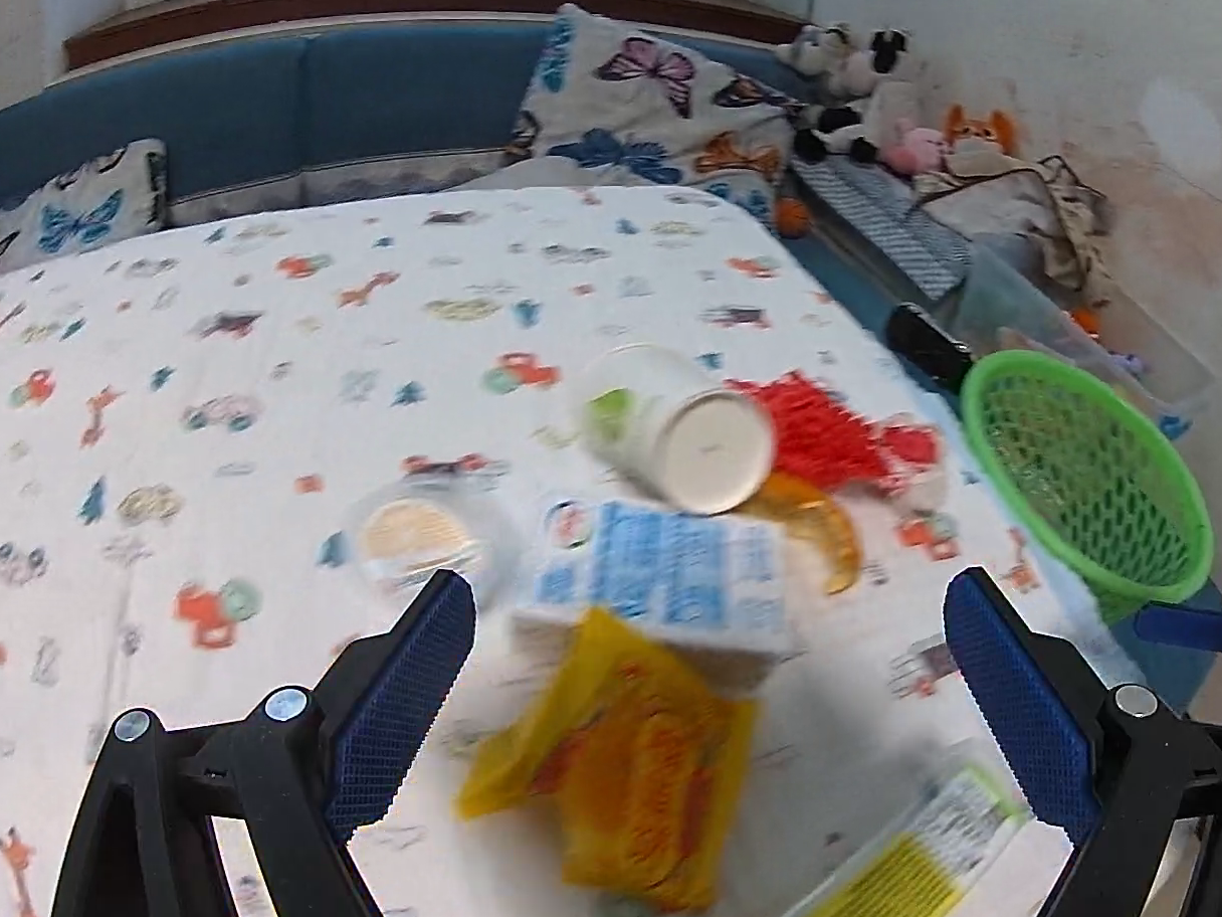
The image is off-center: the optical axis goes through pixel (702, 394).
Query: Determine the vector, in cm, from the camera's origin to the yellow snack packet, with components along x forward, y left, z up.
Result: (17.9, 2.2, -11.1)
Query: Estimate the camera-relative 3D coordinates of the white paper cup. Units: cm. Axes: x forward, y left, z up.
Result: (24.4, 1.4, -0.8)
